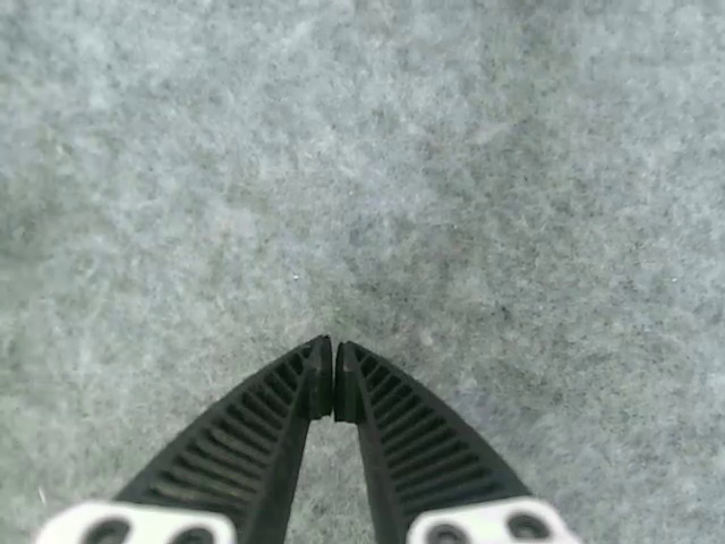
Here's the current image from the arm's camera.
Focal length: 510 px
Identify the one closer to the camera: point (680,245) or point (68,249).
[A] point (68,249)
[B] point (680,245)
[A] point (68,249)

please estimate depth for point (423,282)
[A] 0.561 m
[B] 0.143 m
[C] 1.113 m
[D] 0.283 m
[B] 0.143 m

Check: point (108,323) nearer than 0.09 m to camera?
[A] Yes
[B] No
[B] No

What's the z-distance of point (534,22) from the camera?
[A] 0.300 m
[B] 0.069 m
[C] 0.144 m
[D] 0.626 m
[C] 0.144 m

Give me the depth of point (518,303).
[A] 0.355 m
[B] 0.228 m
[C] 0.147 m
[C] 0.147 m

